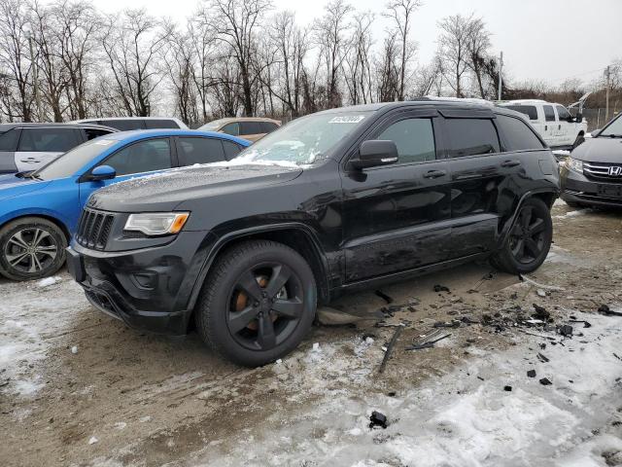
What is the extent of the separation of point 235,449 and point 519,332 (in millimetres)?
2319

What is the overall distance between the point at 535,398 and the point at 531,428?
1.01ft

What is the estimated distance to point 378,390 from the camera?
2.85m

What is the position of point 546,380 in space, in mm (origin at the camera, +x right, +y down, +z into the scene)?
(1430, 893, 2854)

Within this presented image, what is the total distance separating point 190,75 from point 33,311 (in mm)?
39456

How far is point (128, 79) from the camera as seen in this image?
38438mm

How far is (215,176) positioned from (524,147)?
127 inches

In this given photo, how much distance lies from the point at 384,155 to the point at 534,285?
7.54ft

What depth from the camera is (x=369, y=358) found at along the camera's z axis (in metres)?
3.24

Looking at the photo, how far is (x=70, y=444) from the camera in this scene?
97.7 inches

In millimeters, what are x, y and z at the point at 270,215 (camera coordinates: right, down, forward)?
(-264, -118, 3076)

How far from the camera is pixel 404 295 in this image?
4418 millimetres

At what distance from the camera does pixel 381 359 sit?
322 centimetres

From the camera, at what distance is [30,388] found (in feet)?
9.93

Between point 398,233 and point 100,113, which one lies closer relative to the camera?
point 398,233

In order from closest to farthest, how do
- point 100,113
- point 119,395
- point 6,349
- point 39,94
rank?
point 119,395 < point 6,349 < point 39,94 < point 100,113

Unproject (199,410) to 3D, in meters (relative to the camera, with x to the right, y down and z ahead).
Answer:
(-0.65, 1.03, 2.74)

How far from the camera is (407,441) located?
93.4 inches

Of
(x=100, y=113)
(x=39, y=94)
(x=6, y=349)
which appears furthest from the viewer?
(x=100, y=113)

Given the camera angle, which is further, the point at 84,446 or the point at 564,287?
the point at 564,287

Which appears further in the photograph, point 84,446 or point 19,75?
point 19,75

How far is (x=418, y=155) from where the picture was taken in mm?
3904

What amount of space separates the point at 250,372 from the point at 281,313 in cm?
43
